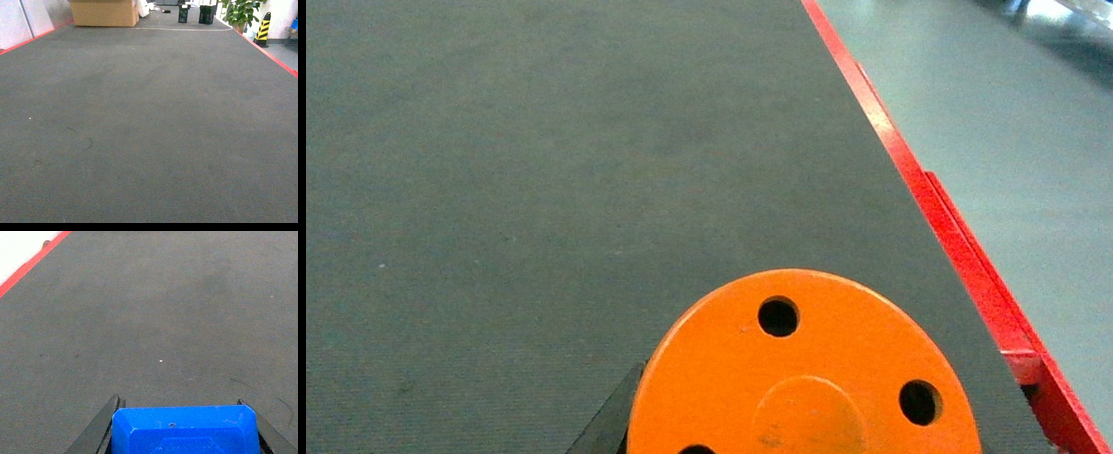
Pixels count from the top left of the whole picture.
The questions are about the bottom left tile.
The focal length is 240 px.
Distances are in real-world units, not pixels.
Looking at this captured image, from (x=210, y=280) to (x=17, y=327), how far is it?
1.435ft

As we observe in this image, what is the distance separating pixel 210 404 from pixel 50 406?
0.230 metres

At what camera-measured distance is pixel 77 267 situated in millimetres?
686

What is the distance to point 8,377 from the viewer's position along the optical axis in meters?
0.408

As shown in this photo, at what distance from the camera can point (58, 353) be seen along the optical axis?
434mm

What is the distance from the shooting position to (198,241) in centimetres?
73.0

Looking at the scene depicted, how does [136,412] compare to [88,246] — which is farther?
[88,246]

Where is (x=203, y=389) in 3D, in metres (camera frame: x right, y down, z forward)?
(0.078, 0.068, 0.339)

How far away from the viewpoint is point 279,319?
1.408 ft

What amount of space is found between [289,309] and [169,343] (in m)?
0.247

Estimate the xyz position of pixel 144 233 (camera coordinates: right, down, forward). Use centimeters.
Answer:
(-1.6, -38.4, 83.5)

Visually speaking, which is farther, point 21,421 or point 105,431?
point 21,421

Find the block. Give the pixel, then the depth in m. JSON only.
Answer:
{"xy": [185, 445], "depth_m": 0.066}

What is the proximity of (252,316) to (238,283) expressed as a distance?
0.402 ft

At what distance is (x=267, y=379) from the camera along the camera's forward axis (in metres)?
0.338

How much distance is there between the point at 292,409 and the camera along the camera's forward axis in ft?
0.985

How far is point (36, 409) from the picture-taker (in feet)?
1.157

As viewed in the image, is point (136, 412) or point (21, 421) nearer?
point (136, 412)
